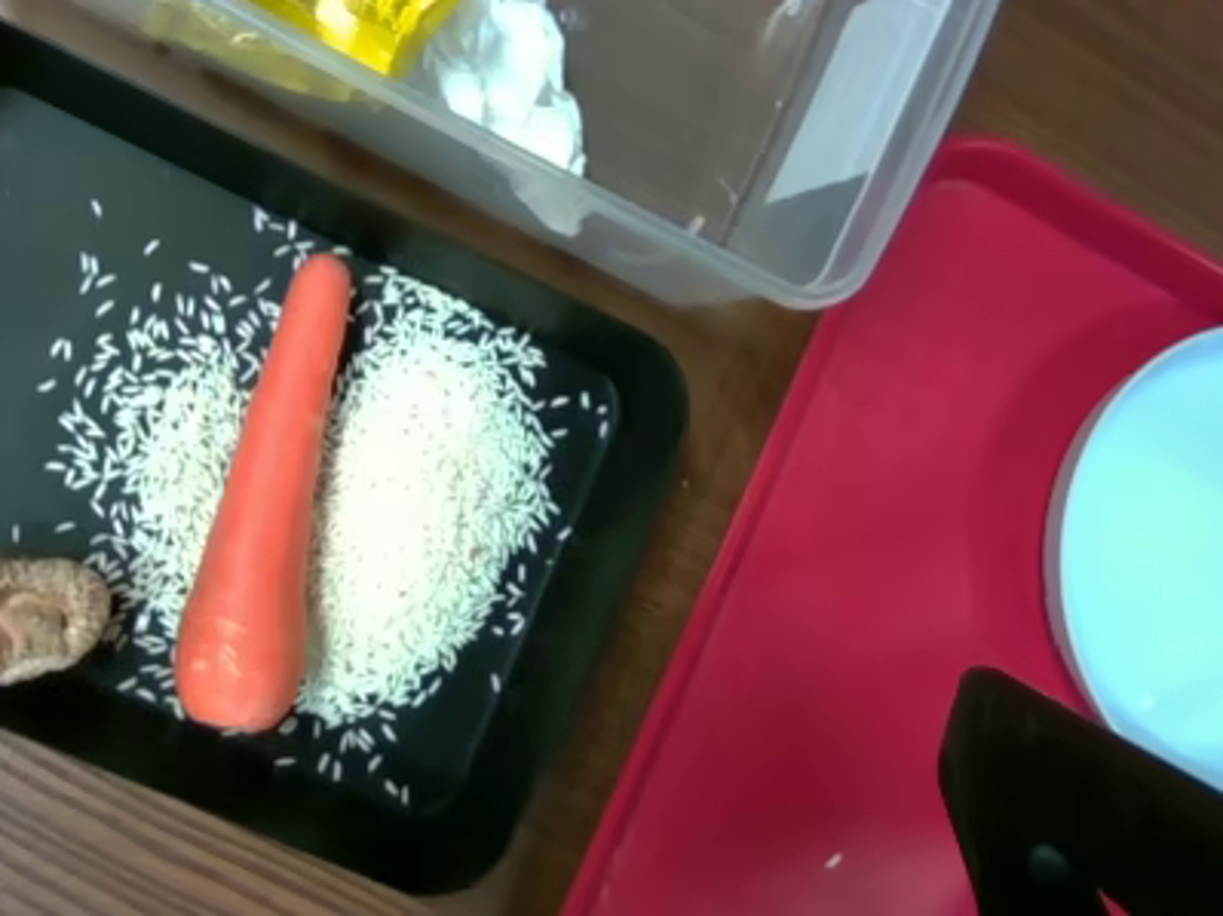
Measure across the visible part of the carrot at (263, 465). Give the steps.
True span ≈ 13.0 cm
Edge pixels: (232, 728), (283, 309)
Span in pixels = √((283 − 232)² + (728 − 309)²) = 422 px
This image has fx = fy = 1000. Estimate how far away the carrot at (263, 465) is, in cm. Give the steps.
Distance from the camera = focal length × true span ÷ span in pixels = 1000 × 13.0 ÷ 422 = 30.8 cm
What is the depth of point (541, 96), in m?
0.331
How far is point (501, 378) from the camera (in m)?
0.350
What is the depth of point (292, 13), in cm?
28.9
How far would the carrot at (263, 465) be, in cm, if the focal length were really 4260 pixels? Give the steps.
Distance from the camera = focal length × true span ÷ span in pixels = 4260 × 13.0 ÷ 422 = 131.2 cm
